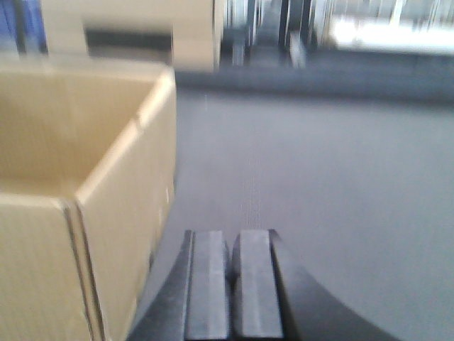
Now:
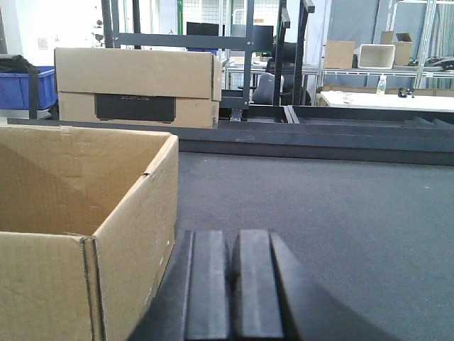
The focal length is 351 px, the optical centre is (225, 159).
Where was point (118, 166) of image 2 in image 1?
[111, 112]
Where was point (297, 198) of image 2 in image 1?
[303, 147]
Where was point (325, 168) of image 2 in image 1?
[332, 114]
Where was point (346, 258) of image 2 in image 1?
[353, 211]
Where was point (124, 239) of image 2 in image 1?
[116, 201]
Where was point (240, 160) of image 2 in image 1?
[243, 104]
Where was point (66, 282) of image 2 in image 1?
[51, 251]
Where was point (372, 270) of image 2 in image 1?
[380, 225]
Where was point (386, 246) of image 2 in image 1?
[395, 199]
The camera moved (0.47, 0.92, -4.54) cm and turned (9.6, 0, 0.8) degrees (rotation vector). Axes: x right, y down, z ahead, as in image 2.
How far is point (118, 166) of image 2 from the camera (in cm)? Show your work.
Same point in image 1: (111, 112)
Lens distortion: small
With the camera's turn undone = (111, 112) rotated by (-9.6, 0, -0.8) degrees = (112, 173)
Disparity in y = 173 - 166 = 7 px, too small to triangulate
Depth by eye ≈ 57.0 cm
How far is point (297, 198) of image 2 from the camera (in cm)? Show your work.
Same point in image 1: (303, 147)
Lens distortion: small
With the camera's turn undone = (303, 147) rotated by (-9.6, 0, -0.8) degrees = (304, 205)
Disparity in x = 304 - 297 = 7 px, too small to triangulate
Depth by eye ≈ 78.8 cm
